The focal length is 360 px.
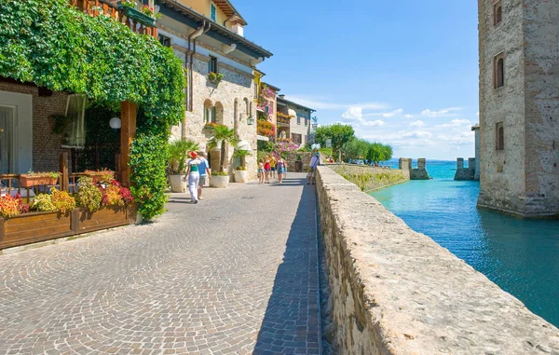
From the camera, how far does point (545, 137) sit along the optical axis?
17.5 metres

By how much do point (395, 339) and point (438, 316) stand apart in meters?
0.27

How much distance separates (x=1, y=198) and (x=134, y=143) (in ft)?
9.85

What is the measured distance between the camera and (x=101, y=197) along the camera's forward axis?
7.94m

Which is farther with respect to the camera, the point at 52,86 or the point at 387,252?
the point at 52,86

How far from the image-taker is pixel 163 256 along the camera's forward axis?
20.2 ft

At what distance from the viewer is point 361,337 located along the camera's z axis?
182 centimetres

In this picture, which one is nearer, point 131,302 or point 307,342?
point 307,342

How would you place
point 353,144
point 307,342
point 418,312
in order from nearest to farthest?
point 418,312 < point 307,342 < point 353,144

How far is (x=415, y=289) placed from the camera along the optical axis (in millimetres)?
1728

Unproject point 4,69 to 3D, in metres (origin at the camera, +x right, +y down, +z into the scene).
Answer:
(-4.46, -1.75, 5.86)

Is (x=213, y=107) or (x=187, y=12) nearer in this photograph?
(x=187, y=12)

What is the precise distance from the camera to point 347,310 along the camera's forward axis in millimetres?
2482

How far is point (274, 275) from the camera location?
5.12 m

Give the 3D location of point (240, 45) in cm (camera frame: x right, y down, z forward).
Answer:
(-241, -826, 2255)

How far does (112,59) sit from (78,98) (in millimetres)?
4251

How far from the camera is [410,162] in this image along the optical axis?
198ft

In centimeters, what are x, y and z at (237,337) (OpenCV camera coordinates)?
(-39, 149, 335)

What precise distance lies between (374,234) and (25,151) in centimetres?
1159

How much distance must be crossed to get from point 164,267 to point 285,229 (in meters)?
3.49

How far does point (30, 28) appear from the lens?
6152mm

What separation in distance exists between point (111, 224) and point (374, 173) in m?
31.5

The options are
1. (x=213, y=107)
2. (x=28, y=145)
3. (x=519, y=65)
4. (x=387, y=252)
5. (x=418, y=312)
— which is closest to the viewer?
(x=418, y=312)
